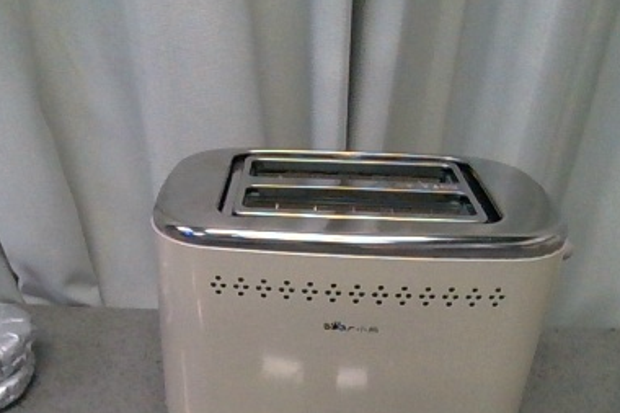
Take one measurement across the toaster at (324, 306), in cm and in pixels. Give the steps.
Actual size: about 23.3 cm
Edges: (161, 300), (544, 315)
Size in the image = sqrt((544 - 161)^2 + (315 - 300)^2) = 383 px
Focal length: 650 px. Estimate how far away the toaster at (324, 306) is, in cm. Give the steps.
Depth = focal length * actual size / size in the image = 650 * 23.3 / 383 = 39.5 cm
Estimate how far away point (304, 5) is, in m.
0.513
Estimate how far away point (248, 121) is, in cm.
54.6
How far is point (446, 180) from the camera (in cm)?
45.9
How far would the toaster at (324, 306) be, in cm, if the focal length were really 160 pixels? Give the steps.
Depth = focal length * actual size / size in the image = 160 * 23.3 / 383 = 9.7 cm
